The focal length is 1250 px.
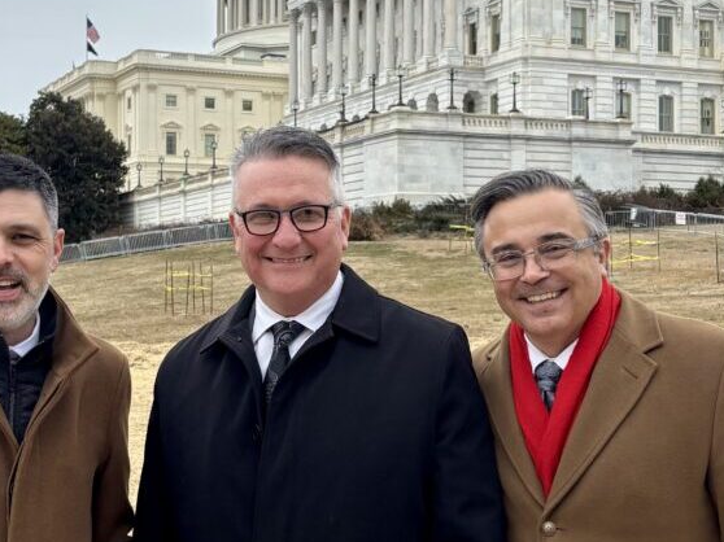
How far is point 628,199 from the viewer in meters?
59.2

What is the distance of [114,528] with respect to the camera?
5361 mm

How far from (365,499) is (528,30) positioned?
71.9 meters

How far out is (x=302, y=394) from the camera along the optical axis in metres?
4.92

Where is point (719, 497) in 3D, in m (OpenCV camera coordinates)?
(1.32, 0.84, 4.75)

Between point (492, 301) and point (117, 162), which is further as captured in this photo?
point (117, 162)

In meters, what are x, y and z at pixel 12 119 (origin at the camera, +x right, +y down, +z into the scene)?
(-19.89, -8.60, 69.84)

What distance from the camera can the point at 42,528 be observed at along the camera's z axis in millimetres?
4870

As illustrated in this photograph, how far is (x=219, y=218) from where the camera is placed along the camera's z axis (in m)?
69.3

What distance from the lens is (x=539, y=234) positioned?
513cm

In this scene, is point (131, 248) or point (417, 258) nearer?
point (417, 258)

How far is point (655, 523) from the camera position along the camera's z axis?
479 centimetres

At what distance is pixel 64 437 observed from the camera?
195 inches

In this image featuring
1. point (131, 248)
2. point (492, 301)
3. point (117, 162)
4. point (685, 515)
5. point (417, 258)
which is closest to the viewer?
point (685, 515)

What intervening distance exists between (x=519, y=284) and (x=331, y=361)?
830 mm

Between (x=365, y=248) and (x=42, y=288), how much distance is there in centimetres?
4058

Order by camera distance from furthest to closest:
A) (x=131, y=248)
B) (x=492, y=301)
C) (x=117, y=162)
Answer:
(x=117, y=162), (x=131, y=248), (x=492, y=301)

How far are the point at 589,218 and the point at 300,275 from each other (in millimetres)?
1237

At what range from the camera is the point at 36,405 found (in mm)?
4926

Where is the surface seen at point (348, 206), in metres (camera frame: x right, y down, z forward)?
(-0.06, -0.29, 5.54)

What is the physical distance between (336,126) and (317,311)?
59.8 meters

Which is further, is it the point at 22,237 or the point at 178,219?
the point at 178,219

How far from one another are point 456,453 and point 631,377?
74cm
